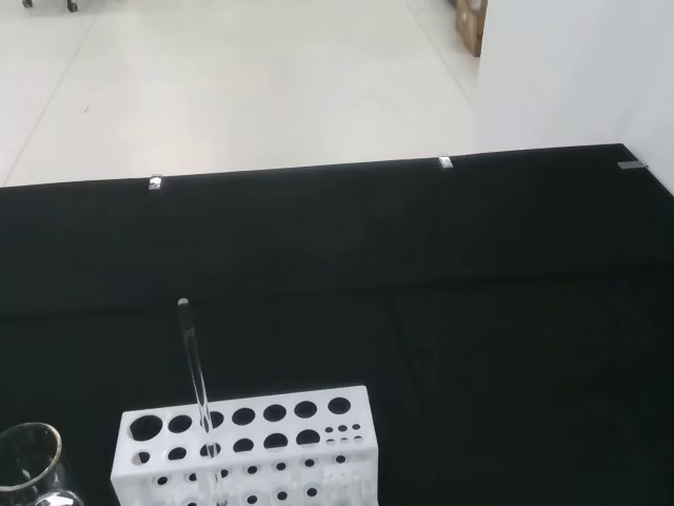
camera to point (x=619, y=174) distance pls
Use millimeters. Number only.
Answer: 1104
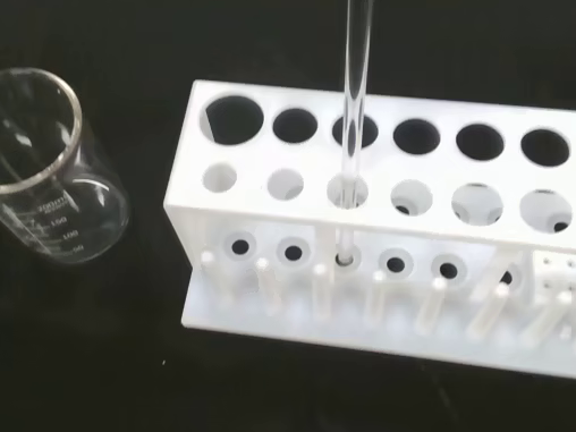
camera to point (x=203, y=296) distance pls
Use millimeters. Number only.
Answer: 376
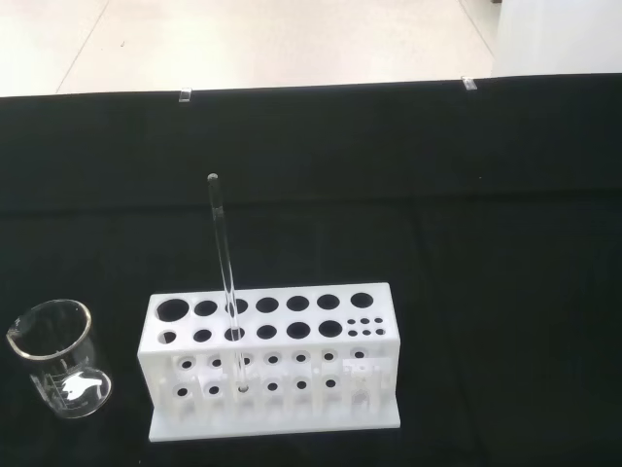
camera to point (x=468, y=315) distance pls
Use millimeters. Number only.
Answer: 653
